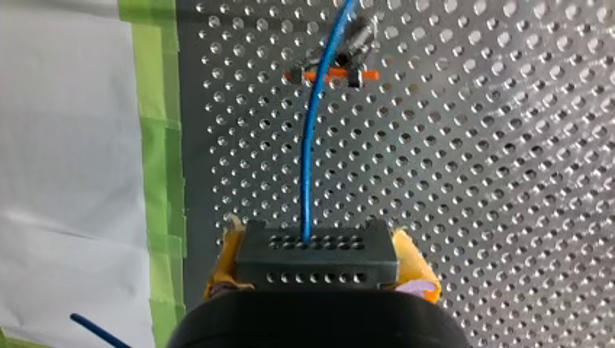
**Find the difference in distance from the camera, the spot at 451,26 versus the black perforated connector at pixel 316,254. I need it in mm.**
Behind the black perforated connector at pixel 316,254, at a greater camera distance, sits the spot at 451,26, by 198 millimeters.

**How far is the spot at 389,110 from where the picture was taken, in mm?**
The spot at 389,110 lies at roughly 350 millimeters from the camera.

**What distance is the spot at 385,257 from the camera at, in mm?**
The spot at 385,257 sits 117 millimeters from the camera.

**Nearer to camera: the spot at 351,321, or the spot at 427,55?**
Out of the spot at 351,321 and the spot at 427,55, closest to the camera is the spot at 351,321.

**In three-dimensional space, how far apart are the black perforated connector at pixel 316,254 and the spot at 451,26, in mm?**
The real-world distance between the black perforated connector at pixel 316,254 and the spot at 451,26 is approximately 258 millimeters.

